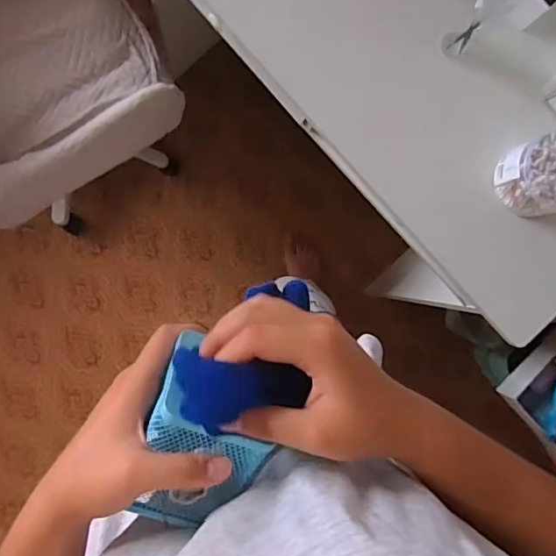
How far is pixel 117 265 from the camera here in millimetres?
1351

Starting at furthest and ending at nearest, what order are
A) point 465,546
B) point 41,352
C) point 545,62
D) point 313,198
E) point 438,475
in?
1. point 313,198
2. point 545,62
3. point 41,352
4. point 438,475
5. point 465,546

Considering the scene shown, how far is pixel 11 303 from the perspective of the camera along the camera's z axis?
377 millimetres

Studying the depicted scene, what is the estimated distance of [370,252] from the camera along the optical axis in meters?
1.350

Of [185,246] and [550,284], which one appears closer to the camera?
[550,284]

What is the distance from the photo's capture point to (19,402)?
381mm

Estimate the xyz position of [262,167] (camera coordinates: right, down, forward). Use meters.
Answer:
(-0.045, -0.297, 1.321)

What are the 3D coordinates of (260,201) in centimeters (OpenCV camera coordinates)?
(-5.3, -21.1, 135.3)

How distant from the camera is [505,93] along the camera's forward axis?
712 millimetres

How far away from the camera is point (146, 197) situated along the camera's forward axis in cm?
134.4

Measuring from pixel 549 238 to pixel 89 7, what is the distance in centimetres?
88.4

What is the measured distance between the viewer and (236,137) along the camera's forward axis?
51.72 inches

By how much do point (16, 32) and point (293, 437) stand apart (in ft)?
3.270

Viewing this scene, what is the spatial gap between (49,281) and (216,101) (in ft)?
2.164

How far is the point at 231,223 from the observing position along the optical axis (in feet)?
4.563

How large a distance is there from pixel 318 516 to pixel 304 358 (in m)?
0.080

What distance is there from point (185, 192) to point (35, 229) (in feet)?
1.339

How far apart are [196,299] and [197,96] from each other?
3.409 ft

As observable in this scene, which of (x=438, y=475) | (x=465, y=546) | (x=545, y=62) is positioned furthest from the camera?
(x=545, y=62)

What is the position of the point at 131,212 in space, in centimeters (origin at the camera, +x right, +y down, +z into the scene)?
(-39.8, -17.9, 133.4)

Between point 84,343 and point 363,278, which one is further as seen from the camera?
point 363,278

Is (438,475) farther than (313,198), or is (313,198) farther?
(313,198)

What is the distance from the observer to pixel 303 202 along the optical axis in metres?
1.317
